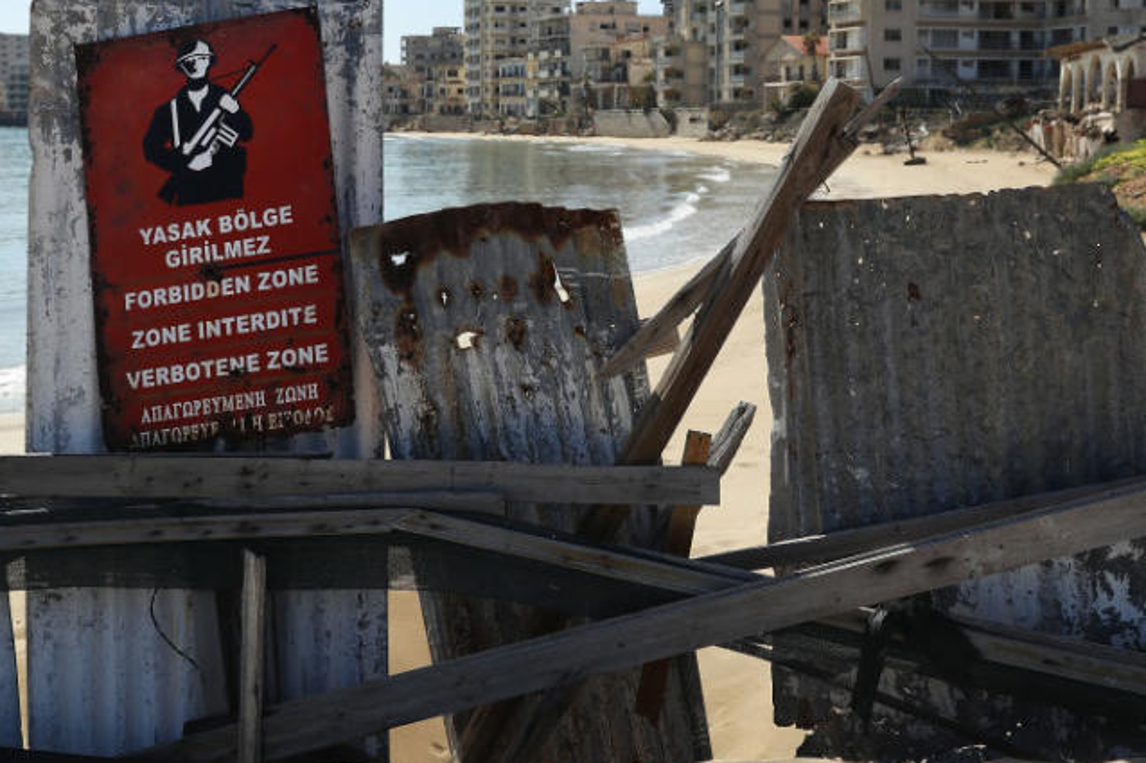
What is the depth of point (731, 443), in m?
3.342
